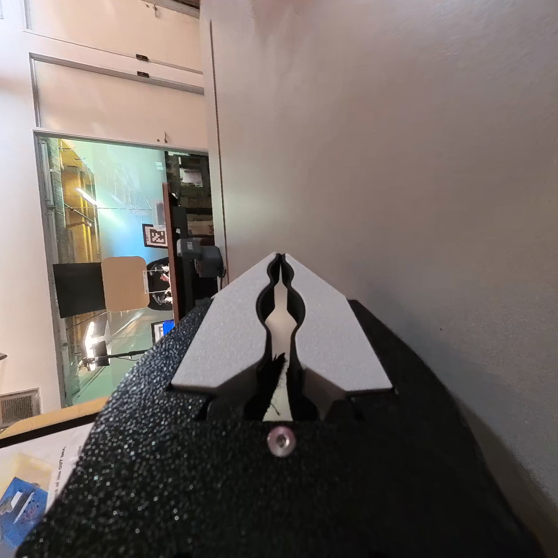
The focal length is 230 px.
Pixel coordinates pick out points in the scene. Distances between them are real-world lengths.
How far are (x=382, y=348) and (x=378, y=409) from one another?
2.1 cm

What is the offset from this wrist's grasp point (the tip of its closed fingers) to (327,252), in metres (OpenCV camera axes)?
(0.029, -0.001, -0.011)

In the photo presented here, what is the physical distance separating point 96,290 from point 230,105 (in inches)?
58.33

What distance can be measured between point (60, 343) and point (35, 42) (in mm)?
3862

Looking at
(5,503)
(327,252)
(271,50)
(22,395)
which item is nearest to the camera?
(327,252)

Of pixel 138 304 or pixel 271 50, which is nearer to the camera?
pixel 271 50

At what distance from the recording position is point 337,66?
0.397 feet

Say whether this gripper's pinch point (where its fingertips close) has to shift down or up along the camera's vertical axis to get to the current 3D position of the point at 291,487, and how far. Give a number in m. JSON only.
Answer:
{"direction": "down", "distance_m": 0.054}

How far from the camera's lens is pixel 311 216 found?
155mm

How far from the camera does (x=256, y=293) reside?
9.8 centimetres

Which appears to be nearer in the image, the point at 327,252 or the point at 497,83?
the point at 497,83

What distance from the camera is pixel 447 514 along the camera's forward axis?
41 millimetres

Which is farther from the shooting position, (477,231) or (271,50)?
(271,50)

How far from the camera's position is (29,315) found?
2.96 meters

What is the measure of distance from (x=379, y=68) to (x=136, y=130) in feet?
14.66

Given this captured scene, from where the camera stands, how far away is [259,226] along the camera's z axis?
25.9 centimetres

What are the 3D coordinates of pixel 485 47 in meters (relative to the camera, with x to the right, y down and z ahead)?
(0.057, -0.064, 0.064)

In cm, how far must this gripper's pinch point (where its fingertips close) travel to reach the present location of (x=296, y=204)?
4.7

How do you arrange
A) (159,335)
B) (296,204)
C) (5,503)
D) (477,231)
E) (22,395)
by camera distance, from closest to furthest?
1. (477,231)
2. (296,204)
3. (5,503)
4. (159,335)
5. (22,395)

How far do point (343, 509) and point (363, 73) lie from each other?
15.0 cm

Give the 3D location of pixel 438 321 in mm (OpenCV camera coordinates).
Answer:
(56, 15, 82)

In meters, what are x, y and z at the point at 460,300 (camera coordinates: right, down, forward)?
(0.058, 0.007, 0.075)

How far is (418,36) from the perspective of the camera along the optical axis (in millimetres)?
81

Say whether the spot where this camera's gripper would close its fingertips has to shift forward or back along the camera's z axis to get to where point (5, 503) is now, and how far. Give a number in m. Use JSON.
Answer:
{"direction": "forward", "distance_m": 0.163}

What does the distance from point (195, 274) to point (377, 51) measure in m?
1.74

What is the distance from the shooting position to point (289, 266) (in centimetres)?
11.8

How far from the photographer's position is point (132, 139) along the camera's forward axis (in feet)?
11.18
